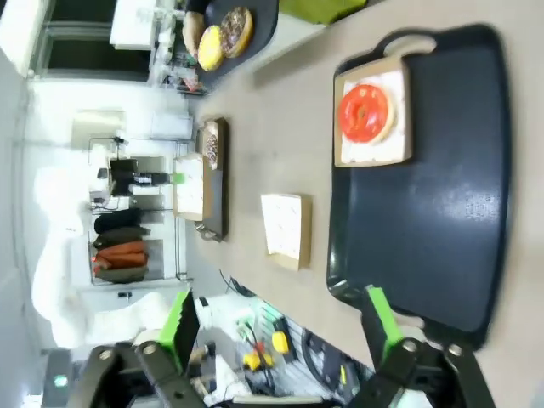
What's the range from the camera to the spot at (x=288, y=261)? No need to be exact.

Close to 2 ft.

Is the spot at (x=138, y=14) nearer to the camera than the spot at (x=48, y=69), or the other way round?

The spot at (x=138, y=14) is nearer the lens.

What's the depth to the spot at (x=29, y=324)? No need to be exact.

9 ft or so.

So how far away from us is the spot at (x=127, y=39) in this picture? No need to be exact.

Its depth is about 8 ft.

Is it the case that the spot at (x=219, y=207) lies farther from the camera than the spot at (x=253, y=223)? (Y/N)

Y

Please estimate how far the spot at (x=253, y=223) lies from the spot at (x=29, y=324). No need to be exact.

About 13 ft, straight-line.

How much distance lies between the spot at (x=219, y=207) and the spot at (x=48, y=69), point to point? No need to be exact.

Roughly 13 ft.

